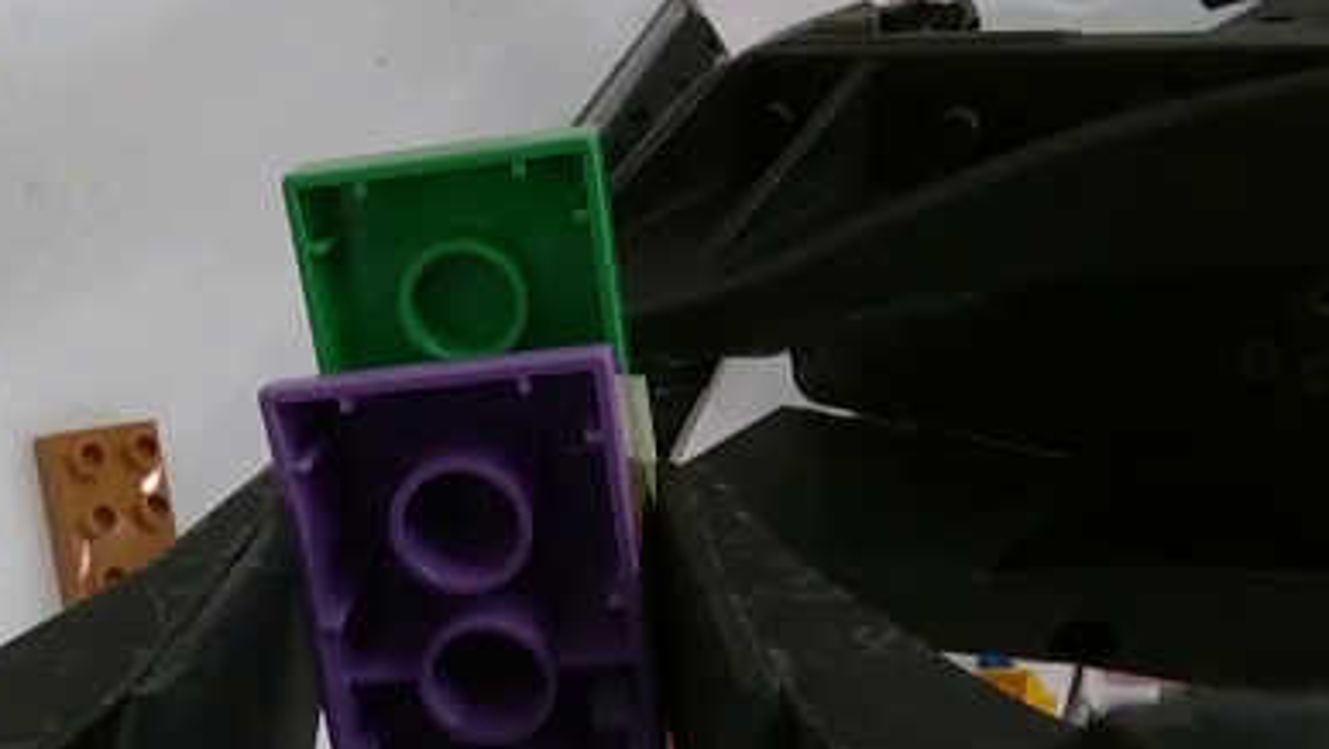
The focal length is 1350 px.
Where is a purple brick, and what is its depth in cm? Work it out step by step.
Position in the image: (458, 493)
Edges: (323, 687), (647, 649)
Span in pixels = √((647 - 323)² + (687 - 649)²) = 326 px
Real span ≈ 3.2 cm
Distance = focal length · real span / span in pixels = 1350 · 3.2 / 326 = 13.3 cm
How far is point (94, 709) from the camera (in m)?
0.082
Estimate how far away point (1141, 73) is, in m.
0.159
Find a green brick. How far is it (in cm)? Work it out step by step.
Position in the image: (437, 252)
Edges: (305, 285), (611, 241)
Span in pixels = √((611 - 305)² + (285 - 241)²) = 309 px
Real span ≈ 3.1 cm
Distance = focal length · real span / span in pixels = 1350 · 3.1 / 309 = 13.5 cm
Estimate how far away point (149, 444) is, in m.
0.358
